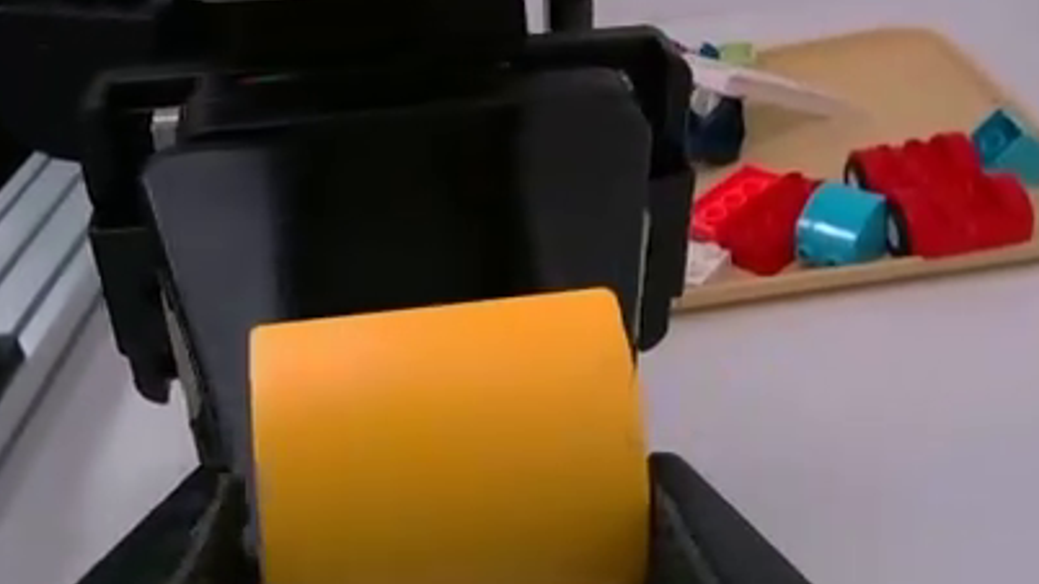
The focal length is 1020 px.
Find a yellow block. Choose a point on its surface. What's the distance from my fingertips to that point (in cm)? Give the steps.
Where the fingertips would meet: pixel (442, 515), depth: about 9.5 cm
Yellow block: pixel (451, 481), depth: about 7.9 cm
Forward = object depth - fingertip depth = 7.9 - 9.5 = -1.6 cm
Right of the fingertips: about 0.1 cm
Down from the fingertips: about -0.9 cm
Distance = sqrt(forward^2 + right^2 + down^2) = sqrt((-1.6)^2 + 0.1^2 + (-0.9)^2) = 1.8 cm
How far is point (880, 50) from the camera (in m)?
0.686
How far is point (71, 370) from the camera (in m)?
0.548
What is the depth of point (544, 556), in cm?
7.9
